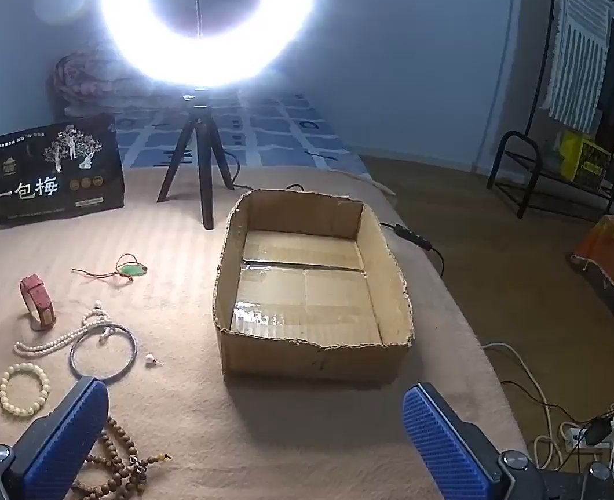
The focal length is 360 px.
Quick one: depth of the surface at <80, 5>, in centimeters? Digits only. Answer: 103.5
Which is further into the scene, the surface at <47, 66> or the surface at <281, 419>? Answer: surface at <47, 66>
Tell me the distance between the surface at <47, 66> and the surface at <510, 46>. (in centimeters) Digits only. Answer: 232.4
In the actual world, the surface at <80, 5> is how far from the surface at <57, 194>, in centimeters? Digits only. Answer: 126.6
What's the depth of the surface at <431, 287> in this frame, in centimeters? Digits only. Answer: 47.3
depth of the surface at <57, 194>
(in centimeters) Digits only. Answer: 45.7
